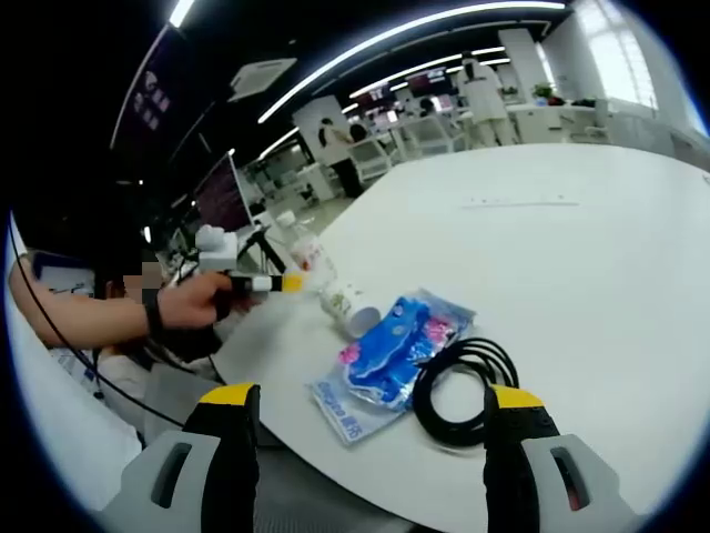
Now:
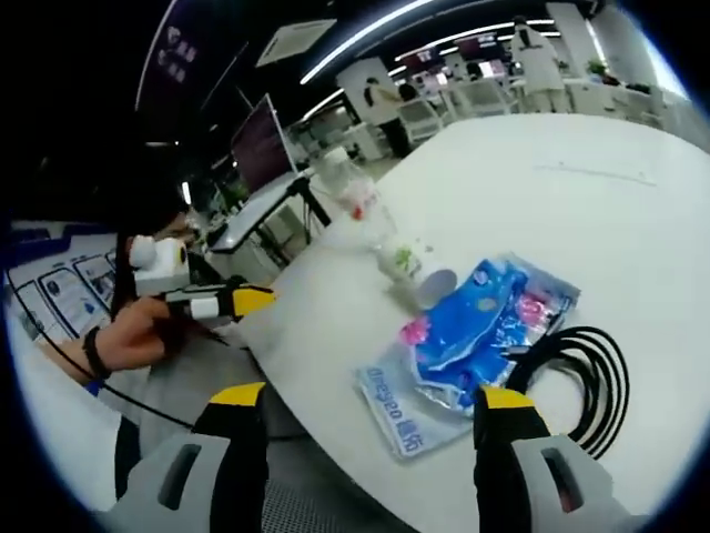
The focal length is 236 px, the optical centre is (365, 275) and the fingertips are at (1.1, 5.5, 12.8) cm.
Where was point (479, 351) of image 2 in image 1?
[395, 363]
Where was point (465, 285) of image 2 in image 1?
[386, 317]
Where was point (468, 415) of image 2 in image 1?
[391, 408]
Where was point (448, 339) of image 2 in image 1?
[371, 356]
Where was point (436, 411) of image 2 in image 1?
[367, 407]
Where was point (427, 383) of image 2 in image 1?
[357, 387]
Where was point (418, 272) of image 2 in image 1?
[349, 311]
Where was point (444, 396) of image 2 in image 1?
[370, 395]
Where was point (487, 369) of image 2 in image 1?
[402, 375]
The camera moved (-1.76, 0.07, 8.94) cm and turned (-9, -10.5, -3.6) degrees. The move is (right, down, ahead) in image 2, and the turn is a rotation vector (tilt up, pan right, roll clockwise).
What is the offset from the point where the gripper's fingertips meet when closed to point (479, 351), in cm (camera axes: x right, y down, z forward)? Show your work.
In image 1: (395, 363)
Lens distortion: too large to triangulate
Depth by eye ≈ 16.7 cm
Right of the camera ≈ 9.2 cm
Down from the camera ≈ 6.1 cm
Offset = (right, down, depth) - fingertips = (9.2, 6.1, 16.7) - (1.1, 5.5, 12.8) = (8.1, 0.6, 3.9) cm
Between the fingers? no
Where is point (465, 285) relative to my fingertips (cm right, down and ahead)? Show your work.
In image 1: (386, 317)
Lens distortion: too large to triangulate
Depth by eye ≈ 22.8 cm
Right of the camera ≈ 10.3 cm
Down from the camera ≈ 1.0 cm
Offset = (right, down, depth) - fingertips = (10.3, 1.0, 22.8) - (1.1, 5.5, 12.8) = (9.2, -4.5, 10.0) cm
Between the fingers? no
